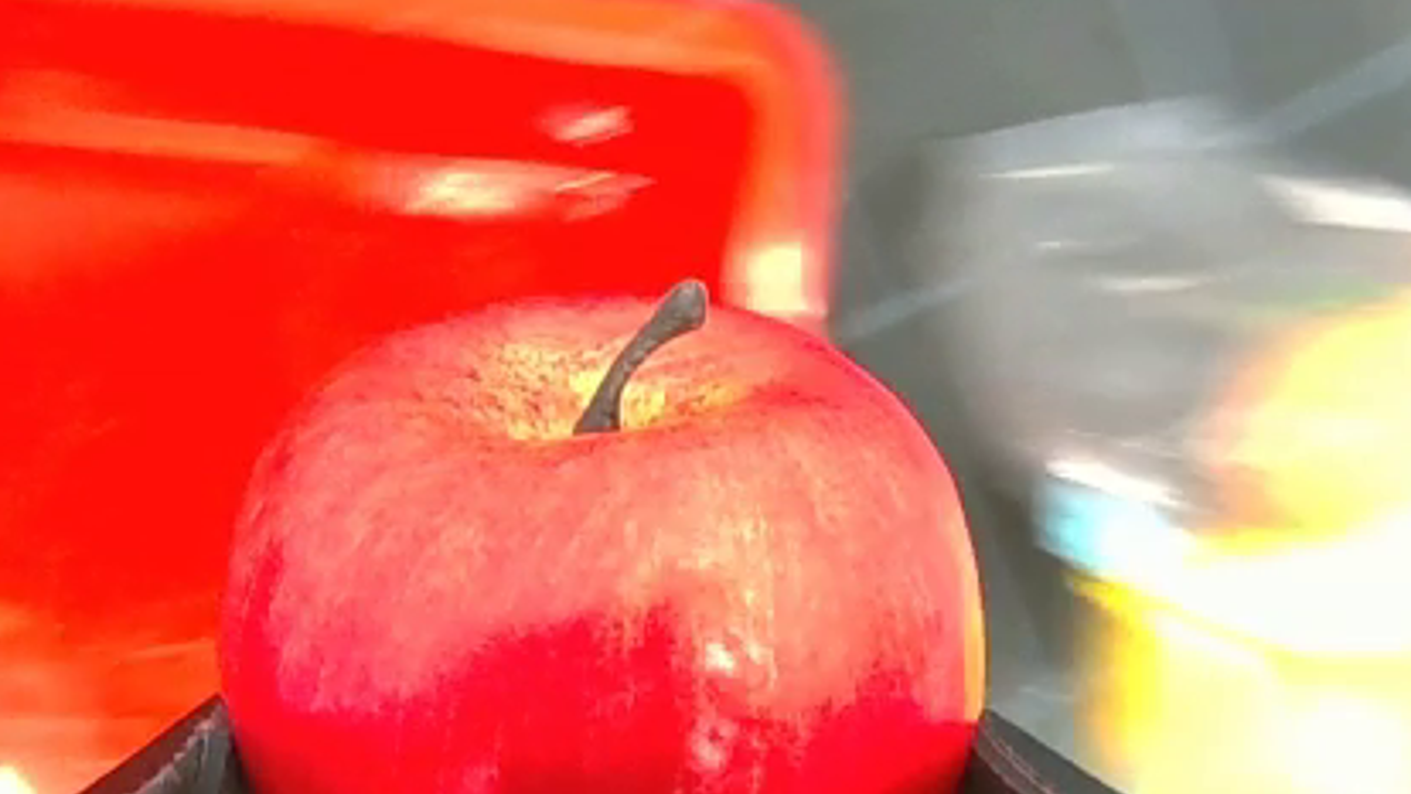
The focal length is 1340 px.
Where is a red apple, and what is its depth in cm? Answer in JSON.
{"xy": [604, 638], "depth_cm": 10.5}
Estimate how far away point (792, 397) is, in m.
0.12
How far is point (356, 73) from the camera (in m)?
0.25
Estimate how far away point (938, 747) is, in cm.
12.0
